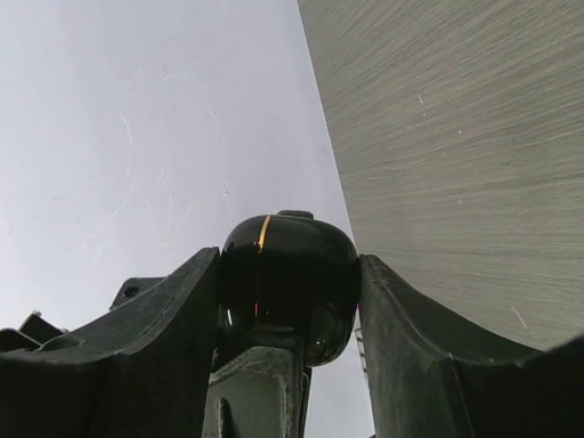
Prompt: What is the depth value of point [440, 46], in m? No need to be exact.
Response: 0.43 m from the camera.

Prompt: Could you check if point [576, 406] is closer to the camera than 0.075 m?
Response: Yes.

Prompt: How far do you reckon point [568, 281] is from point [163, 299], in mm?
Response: Around 367 mm.

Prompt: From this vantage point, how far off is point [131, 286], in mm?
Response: Maybe 225 mm.

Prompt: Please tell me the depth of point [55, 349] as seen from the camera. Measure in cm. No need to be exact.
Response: It's 7 cm away.

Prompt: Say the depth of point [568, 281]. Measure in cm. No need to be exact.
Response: It's roughly 36 cm from the lens.

